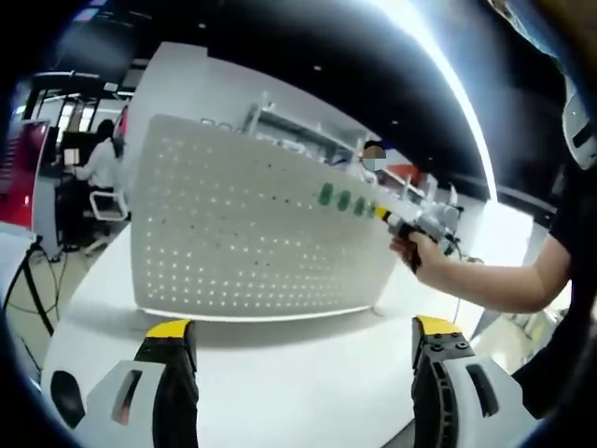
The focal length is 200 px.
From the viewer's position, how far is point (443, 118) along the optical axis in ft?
6.986

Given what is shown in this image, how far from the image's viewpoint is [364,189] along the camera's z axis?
0.435 metres

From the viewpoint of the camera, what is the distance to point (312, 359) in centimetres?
35.0

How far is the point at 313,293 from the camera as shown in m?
0.473

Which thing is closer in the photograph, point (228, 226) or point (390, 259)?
point (228, 226)

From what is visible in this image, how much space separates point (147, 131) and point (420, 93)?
3.025m

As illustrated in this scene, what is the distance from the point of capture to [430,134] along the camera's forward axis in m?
2.732

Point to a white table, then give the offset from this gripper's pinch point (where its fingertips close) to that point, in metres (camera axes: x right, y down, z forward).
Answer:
[280, 373], offset (-0.037, 0.217, 0.169)

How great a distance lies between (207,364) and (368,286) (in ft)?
1.639

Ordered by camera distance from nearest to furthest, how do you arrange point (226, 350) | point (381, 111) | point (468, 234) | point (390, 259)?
point (226, 350) < point (390, 259) < point (381, 111) < point (468, 234)

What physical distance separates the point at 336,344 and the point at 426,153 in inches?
173.04

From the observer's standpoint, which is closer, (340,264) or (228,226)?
(228,226)

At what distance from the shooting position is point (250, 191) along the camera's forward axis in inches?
12.68

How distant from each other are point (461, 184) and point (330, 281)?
5.655m

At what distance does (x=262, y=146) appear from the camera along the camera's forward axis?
303 mm

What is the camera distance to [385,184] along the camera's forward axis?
11.623ft

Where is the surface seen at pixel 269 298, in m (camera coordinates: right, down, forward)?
(-0.072, 0.153, 0.416)

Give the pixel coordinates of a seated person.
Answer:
(101, 159)

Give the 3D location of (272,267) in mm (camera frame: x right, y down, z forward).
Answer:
(-58, 78, 393)

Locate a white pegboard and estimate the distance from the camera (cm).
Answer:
[242, 233], 34.1 cm
